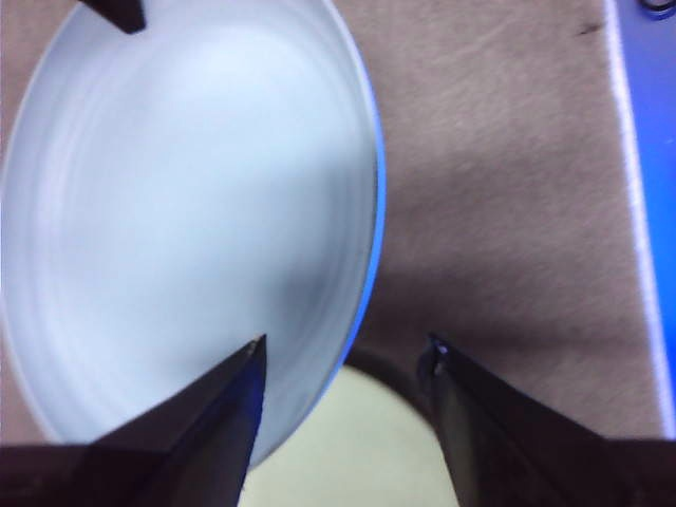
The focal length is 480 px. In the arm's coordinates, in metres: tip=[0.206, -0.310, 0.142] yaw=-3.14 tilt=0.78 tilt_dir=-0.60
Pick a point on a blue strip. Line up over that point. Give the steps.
Blue strip: pixel (650, 190)
Where the gripper would land: (519, 319)
Offset right in the image ~ 0.055 m
Offset up in the image ~ 0.058 m
Image right, in the arm's axes = (cos(yaw), sin(yaw)) = (cos(-3.14), sin(-3.14)) = (-1.000, -0.002)
Image up, in the arm's axes = (-sin(yaw), cos(yaw)) = (0.002, -1.000)
Move = offset right * image right + offset up * image up = 0.055 * (-1.000, -0.002) + 0.058 * (0.002, -1.000) = (-0.055, -0.058) m
Goal = tip + move = (0.206, -0.310) + (-0.055, -0.058) = (0.151, -0.368) m
Distance to move = sqrt((-0.055)**2 + (-0.058)**2) = 0.080 m
Lined up before moving (within 0.02 m)? 0.080 >= 0.02, so no
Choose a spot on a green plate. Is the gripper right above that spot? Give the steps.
Green plate: pixel (359, 449)
Where the gripper would land: (519, 319)
Offset right in the image ~ -0.097 m
Offset up in the image ~ -0.082 m
Image right, in the arm's axes = (cos(yaw), sin(yaw)) = (cos(-3.14), sin(-3.14)) = (-1.000, -0.002)
Image up, in the arm's axes = (-sin(yaw), cos(yaw)) = (0.002, -1.000)
Move = offset right * image right + offset up * image up = -0.097 * (-1.000, -0.002) + (-0.082) * (0.002, -1.000) = (0.097, 0.082) m
Goal = tip + move = (0.206, -0.310) + (0.097, 0.082) = (0.303, -0.228) m
Distance to move = sqrt(0.097**2 + 0.082**2) = 0.127 m
Lined up (within 0.02 m)? 0.127 >= 0.02, so no
